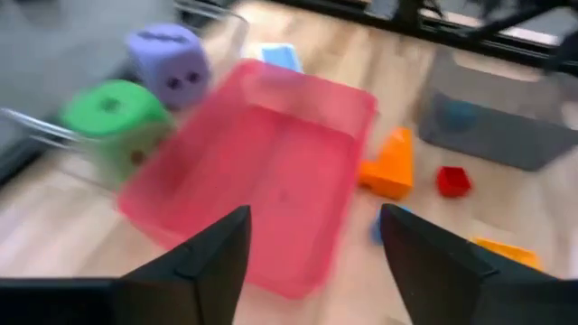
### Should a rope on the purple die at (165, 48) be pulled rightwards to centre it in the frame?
yes

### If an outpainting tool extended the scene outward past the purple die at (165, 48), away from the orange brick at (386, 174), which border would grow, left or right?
left

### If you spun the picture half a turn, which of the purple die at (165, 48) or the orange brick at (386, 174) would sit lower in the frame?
the purple die

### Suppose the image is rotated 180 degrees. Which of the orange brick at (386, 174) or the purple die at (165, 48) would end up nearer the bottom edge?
the purple die

